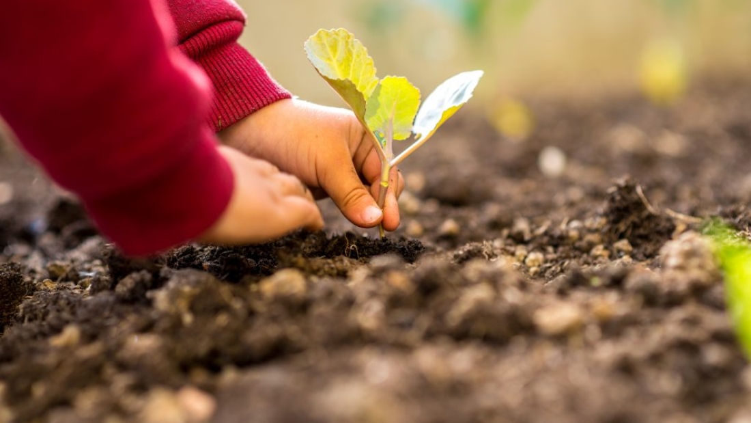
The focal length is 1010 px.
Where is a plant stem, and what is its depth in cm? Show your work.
Location: (384, 173)
Endpoints: (381, 236), (392, 122)
Span in the image = √((392 - 381)² + (236 - 122)²) = 115 px
Physical span ≈ 6.0 cm
Depth = focal length × physical span / span in the image = 1010 × 6.0 / 115 = 52.7 cm
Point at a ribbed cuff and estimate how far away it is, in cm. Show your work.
Location: (168, 203)
Endpoints: (108, 236), (230, 168)
Span in the image = √((230 - 108)² + (236 - 168)²) = 140 px
Physical span ≈ 6.0 cm
Depth = focal length × physical span / span in the image = 1010 × 6.0 / 140 = 43.3 cm
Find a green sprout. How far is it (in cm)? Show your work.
Location: (384, 98)
Endpoints: (305, 42), (434, 132)
Span in the image = √((434 - 305)² + (132 - 42)²) = 157 px
Physical span ≈ 8.0 cm
Depth = focal length × physical span / span in the image = 1010 × 8.0 / 157 = 51.5 cm
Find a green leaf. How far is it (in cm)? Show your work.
Location: (343, 66)
Endpoints: (318, 30), (364, 115)
Span in the image = √((364 - 318)² + (115 - 30)²) = 97 px
Physical span ≈ 4.8 cm
Depth = focal length × physical span / span in the image = 1010 × 4.8 / 97 = 50.0 cm
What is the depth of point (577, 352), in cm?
40.9
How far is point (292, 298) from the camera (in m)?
0.436
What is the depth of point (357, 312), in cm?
42.3
